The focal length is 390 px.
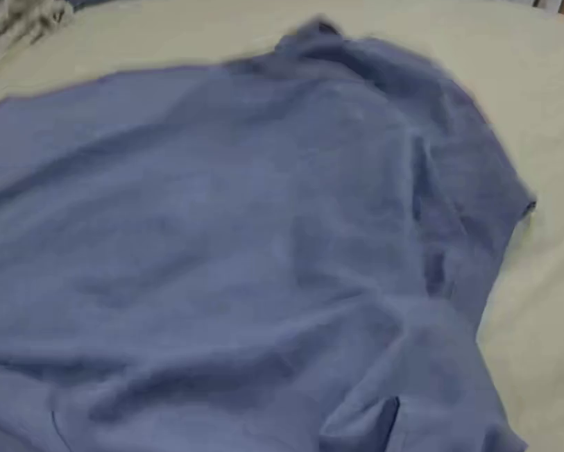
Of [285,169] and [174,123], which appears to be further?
[174,123]

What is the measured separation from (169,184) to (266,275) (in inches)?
4.06

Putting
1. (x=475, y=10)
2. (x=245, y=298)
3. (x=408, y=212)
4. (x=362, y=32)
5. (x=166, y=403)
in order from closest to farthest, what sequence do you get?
(x=166, y=403), (x=245, y=298), (x=408, y=212), (x=362, y=32), (x=475, y=10)

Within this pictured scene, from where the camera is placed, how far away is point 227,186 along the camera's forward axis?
0.810ft

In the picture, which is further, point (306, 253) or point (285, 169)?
point (285, 169)

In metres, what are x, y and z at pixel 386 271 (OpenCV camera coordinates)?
(0.050, 0.022, 0.183)

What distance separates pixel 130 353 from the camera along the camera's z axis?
0.535 feet

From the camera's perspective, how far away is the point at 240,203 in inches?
9.21

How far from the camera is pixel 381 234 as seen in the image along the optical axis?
0.658ft

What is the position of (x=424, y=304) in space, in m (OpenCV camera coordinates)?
(0.062, 0.034, 0.163)

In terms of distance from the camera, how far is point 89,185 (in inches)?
10.44

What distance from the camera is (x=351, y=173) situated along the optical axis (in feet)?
0.773

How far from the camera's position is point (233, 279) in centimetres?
19.6

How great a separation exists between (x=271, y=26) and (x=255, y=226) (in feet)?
1.329

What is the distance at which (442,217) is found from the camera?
0.209 m

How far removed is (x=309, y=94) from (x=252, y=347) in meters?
0.206

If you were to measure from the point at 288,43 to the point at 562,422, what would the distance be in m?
0.362

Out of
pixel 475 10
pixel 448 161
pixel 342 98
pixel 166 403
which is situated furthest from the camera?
pixel 475 10

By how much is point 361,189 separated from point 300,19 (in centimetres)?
41.9

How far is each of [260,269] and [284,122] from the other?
12.9cm

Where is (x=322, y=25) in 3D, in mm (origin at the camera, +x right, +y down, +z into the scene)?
(25, -193, 358)

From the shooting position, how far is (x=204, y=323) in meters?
0.178
